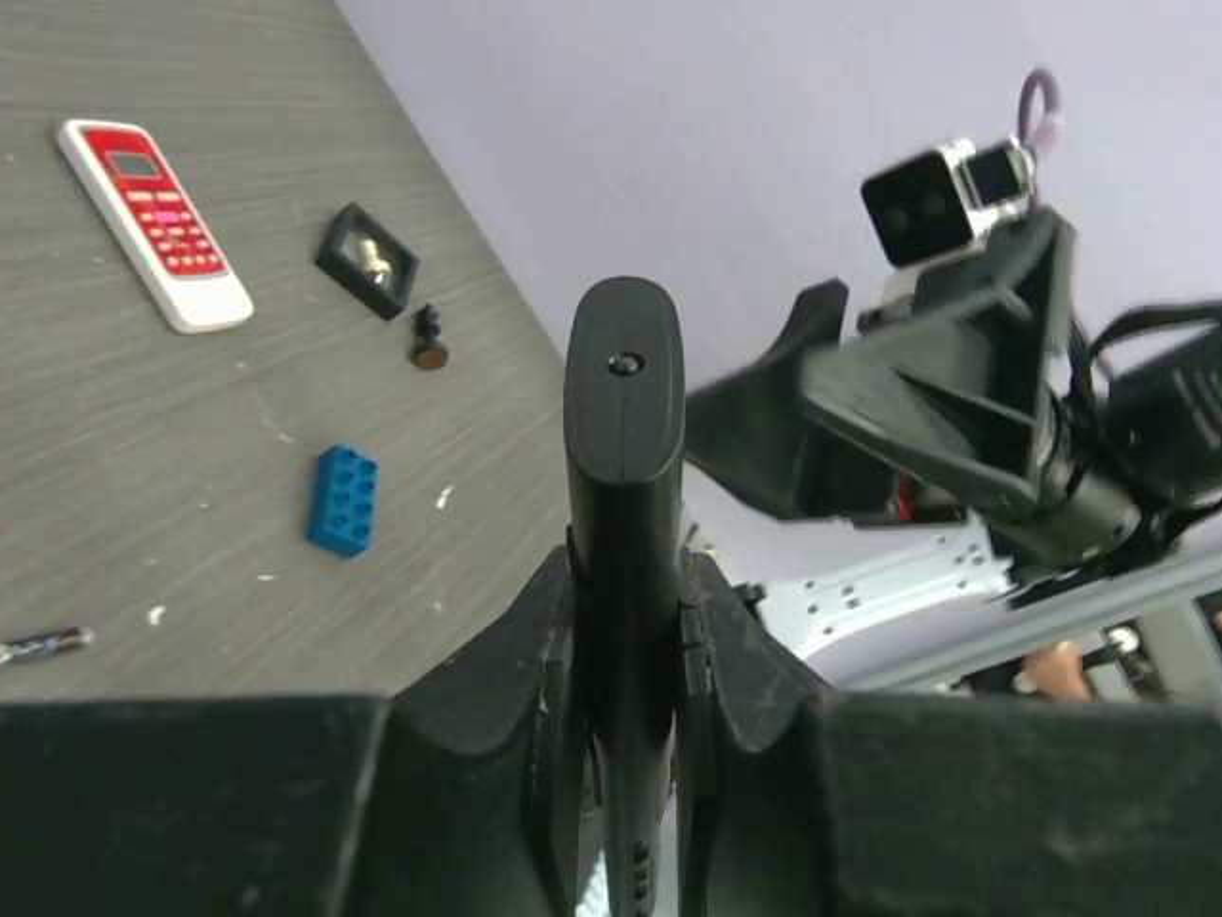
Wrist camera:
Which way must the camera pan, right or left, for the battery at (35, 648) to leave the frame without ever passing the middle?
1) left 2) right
2) right
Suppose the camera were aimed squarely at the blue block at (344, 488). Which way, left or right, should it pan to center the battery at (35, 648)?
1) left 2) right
1) left
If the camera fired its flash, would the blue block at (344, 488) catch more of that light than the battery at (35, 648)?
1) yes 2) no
2) no
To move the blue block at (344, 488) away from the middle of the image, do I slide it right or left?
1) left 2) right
1) left
